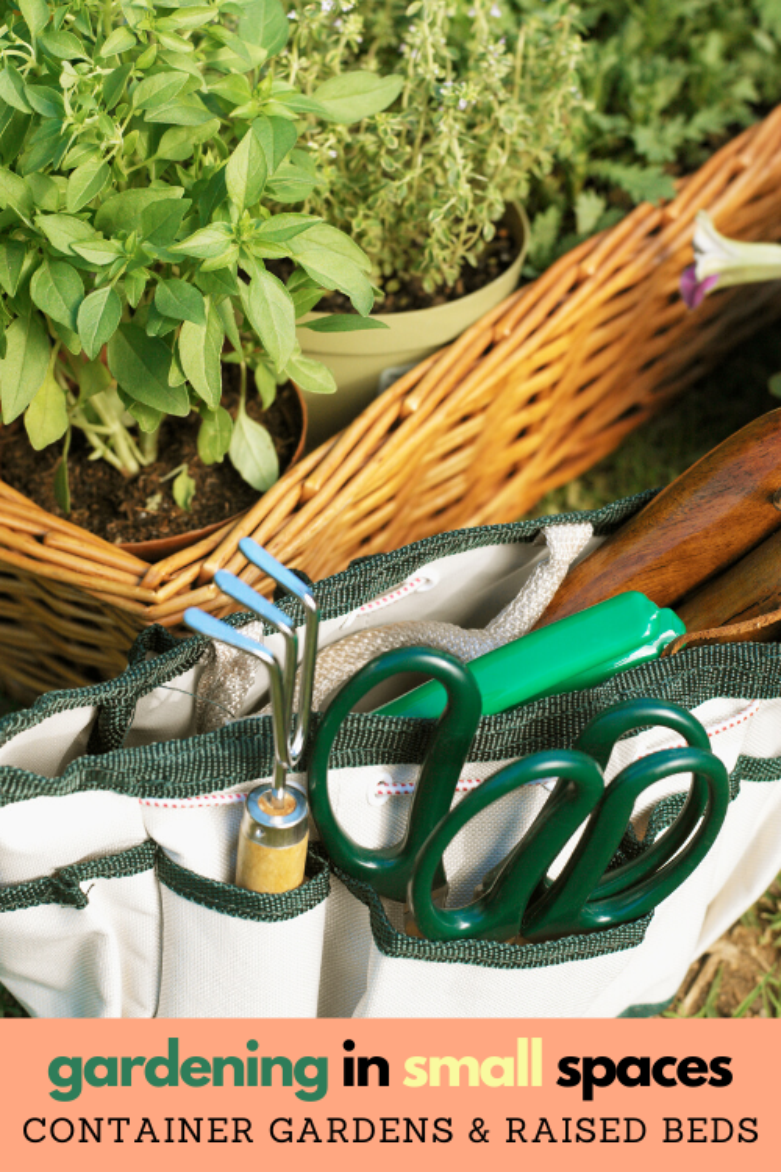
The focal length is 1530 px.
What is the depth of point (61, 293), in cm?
59.0
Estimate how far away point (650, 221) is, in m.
0.884
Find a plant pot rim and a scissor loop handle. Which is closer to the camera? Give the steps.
Plant pot rim: at (431, 311), depth ≈ 79.2 cm
Scissor loop handle: at (431, 772), depth ≈ 56.2 cm
Compare the depths: 56.2 < 79.2
Answer: scissor loop handle
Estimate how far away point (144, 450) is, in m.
0.776
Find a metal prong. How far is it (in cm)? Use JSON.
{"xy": [310, 632], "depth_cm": 52.8}
